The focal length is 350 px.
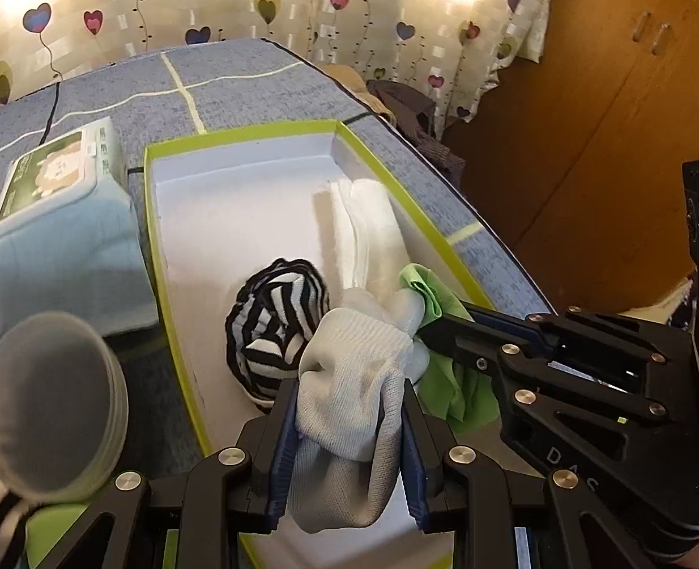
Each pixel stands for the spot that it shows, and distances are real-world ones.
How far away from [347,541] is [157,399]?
11.0cm

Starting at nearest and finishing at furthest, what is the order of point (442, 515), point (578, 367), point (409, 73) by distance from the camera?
1. point (442, 515)
2. point (578, 367)
3. point (409, 73)

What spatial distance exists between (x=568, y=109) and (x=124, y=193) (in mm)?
928

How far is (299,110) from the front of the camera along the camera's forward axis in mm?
316

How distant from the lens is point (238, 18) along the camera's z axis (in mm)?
470

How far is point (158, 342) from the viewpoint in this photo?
157 mm

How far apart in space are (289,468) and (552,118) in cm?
95.4

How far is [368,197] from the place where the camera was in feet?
0.708

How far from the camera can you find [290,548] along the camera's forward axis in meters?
0.116

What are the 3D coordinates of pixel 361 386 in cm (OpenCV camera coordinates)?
(0.3, 3.0, 9.9)

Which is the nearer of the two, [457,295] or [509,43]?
[457,295]

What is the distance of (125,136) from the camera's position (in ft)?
0.819

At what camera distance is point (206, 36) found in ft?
1.476

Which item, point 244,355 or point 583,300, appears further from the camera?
point 583,300

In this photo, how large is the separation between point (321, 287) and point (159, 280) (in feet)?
0.259

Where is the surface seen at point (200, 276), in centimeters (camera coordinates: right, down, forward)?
(-8.4, -0.5, 18.6)

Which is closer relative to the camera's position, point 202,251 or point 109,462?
point 109,462

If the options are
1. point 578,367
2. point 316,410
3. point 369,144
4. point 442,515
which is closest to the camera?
point 442,515

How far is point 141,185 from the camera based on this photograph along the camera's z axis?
21.7 cm

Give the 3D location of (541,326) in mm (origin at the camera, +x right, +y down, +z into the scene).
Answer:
(85, 18, 138)

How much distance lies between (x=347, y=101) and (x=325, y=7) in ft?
1.352

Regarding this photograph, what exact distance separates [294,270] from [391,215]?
0.081 metres

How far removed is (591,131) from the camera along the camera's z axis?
0.636 meters
